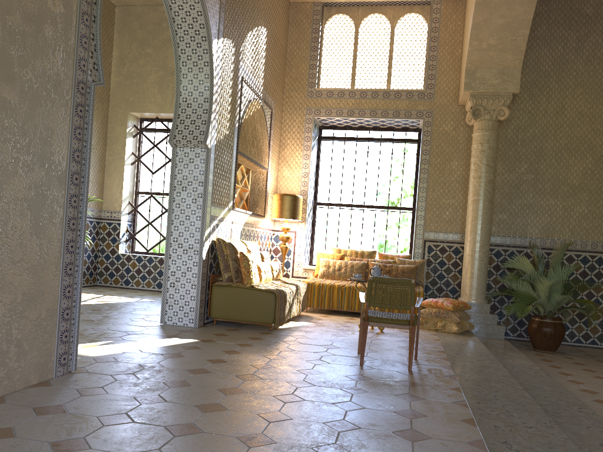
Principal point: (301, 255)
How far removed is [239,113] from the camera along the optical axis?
10.4 meters

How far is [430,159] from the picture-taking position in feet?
43.1

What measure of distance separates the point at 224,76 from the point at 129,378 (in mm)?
6007

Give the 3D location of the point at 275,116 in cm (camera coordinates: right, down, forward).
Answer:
(-65, -351, 1323)

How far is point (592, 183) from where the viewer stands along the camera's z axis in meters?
12.4

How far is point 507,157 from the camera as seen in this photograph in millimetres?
12793

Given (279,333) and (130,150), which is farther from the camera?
(130,150)

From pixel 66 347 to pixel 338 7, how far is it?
11749mm

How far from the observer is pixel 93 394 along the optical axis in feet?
16.1

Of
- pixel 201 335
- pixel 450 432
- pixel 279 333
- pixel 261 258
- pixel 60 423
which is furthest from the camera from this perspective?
pixel 261 258

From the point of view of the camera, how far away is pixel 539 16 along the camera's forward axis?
12.6m

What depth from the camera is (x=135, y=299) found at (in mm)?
12463

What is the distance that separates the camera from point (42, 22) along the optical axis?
4.79 meters

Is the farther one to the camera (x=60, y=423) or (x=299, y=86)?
(x=299, y=86)

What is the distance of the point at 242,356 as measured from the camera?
702 centimetres

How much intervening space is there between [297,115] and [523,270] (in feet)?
22.3

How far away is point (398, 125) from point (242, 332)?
7833 mm

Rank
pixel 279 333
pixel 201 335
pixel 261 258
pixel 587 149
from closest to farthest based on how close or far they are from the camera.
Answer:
1. pixel 201 335
2. pixel 279 333
3. pixel 261 258
4. pixel 587 149

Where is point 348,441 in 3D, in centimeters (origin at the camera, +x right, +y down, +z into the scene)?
(37, 149, 417)

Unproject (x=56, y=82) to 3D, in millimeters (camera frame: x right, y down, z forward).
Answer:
(-2370, -1671, 5051)

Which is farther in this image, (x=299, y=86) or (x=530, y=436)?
(x=299, y=86)

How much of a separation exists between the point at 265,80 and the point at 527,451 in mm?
9963

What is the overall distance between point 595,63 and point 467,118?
3.24 metres
